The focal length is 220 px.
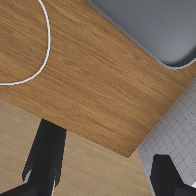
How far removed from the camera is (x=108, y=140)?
0.502 m

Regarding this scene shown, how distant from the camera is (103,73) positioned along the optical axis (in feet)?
1.419

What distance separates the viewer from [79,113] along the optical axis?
468 millimetres

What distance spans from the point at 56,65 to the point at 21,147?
1.081 meters

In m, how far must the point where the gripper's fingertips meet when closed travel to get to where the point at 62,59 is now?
0.305

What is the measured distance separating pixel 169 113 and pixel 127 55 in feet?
0.750

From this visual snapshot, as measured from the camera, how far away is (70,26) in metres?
0.392

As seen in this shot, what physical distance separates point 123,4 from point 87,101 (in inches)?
7.83

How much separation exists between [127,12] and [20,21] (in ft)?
0.625

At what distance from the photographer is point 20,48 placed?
1.322 feet

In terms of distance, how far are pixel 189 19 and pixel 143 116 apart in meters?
0.212

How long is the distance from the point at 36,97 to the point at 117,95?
167 mm

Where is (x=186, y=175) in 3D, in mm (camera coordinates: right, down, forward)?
(171, 149, 423)

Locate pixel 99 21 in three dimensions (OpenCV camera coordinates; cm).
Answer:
(0.2, -13.8, 39.0)

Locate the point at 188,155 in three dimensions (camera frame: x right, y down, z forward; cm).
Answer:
(18.2, 11.6, 44.2)

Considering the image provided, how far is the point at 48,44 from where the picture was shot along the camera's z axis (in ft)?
1.308

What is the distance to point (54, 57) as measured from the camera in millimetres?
413

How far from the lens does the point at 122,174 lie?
1.491 metres

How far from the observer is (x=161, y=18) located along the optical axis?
391mm
